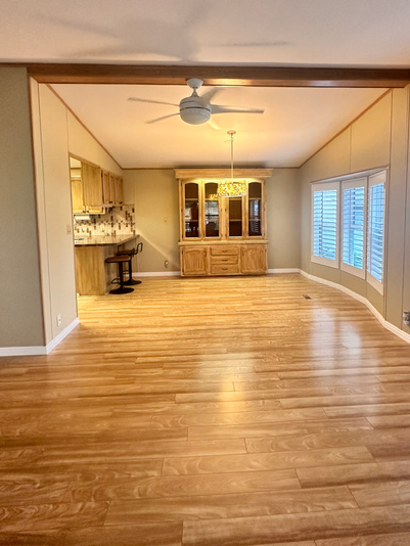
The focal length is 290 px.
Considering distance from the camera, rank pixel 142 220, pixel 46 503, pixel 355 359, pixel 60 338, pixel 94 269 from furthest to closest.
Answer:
pixel 142 220 → pixel 94 269 → pixel 60 338 → pixel 355 359 → pixel 46 503

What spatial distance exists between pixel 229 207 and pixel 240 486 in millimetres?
5109

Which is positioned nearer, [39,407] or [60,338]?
[39,407]

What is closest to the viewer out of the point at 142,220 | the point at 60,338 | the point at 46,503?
the point at 46,503

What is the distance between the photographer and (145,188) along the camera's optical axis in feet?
20.8

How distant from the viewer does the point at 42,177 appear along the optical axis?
9.86 feet

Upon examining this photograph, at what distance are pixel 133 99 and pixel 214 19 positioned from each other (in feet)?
5.81

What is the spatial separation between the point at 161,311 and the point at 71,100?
3.06m

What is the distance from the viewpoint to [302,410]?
7.35 feet

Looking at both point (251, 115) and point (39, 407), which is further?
point (251, 115)

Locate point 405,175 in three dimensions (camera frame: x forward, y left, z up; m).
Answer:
(2.99, -2.27, 1.13)

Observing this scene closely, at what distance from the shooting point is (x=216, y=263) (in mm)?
6367

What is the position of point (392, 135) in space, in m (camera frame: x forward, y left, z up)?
(3.15, -2.28, 1.69)

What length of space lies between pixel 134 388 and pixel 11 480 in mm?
939

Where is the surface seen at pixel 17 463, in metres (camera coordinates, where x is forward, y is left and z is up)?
(1.94, 1.10, -1.09)

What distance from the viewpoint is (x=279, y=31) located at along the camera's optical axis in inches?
78.4

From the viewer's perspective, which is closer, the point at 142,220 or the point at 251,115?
the point at 251,115

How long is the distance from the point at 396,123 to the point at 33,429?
4534 mm

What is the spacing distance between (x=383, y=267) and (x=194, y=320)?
2.56 metres

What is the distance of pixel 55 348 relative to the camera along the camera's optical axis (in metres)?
3.42

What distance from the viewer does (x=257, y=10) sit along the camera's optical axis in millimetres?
1749

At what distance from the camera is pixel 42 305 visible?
3.18 meters

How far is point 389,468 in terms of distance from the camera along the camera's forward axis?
176 cm
